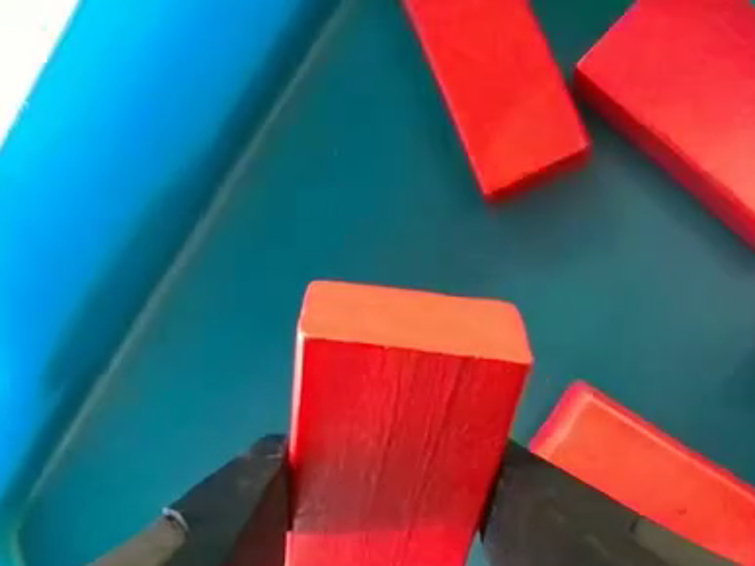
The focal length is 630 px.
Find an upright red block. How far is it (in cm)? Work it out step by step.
Location: (397, 469)
Edge pixels: (288, 441), (497, 465)
Size in pixels = sqrt((497 - 288)^2 + (465 - 441)^2) = 210 px
Real size ≈ 3.0 cm
Depth = focal length * real size / size in pixels = 630 * 3.0 / 210 = 9.0 cm
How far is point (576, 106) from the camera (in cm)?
14.6
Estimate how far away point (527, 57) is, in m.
0.134
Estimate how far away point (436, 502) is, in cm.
9.6
